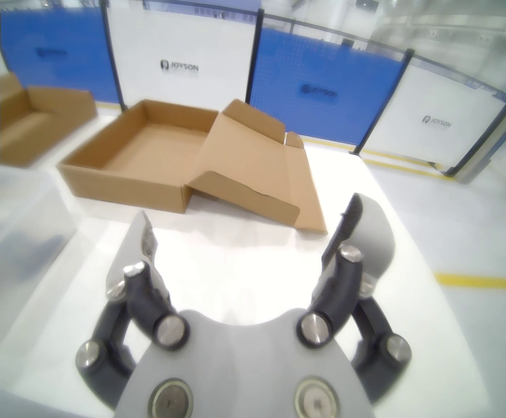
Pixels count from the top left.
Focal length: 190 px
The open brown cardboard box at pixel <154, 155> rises 4 inches from the work surface.
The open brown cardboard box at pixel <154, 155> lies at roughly 17 inches from the camera.
